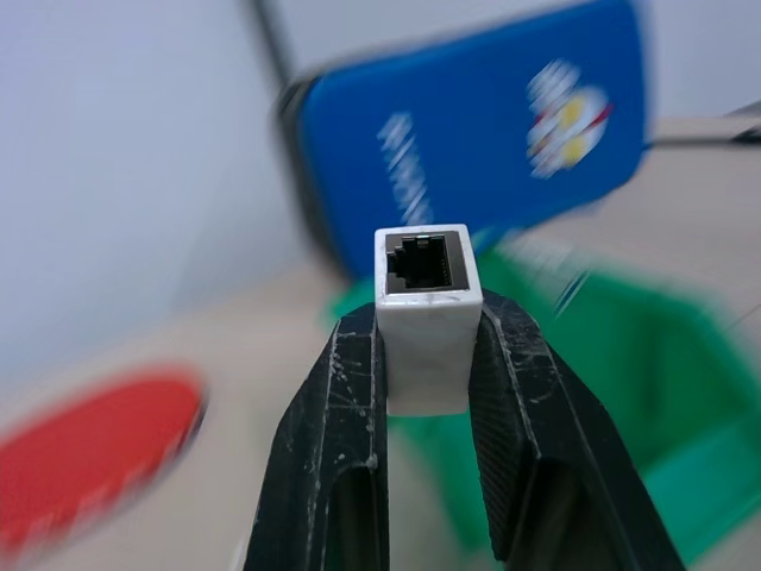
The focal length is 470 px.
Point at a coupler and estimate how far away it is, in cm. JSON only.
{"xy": [428, 309], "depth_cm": 7.9}
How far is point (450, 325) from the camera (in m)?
0.081
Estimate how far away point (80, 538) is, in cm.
26.7
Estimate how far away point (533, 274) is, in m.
0.245
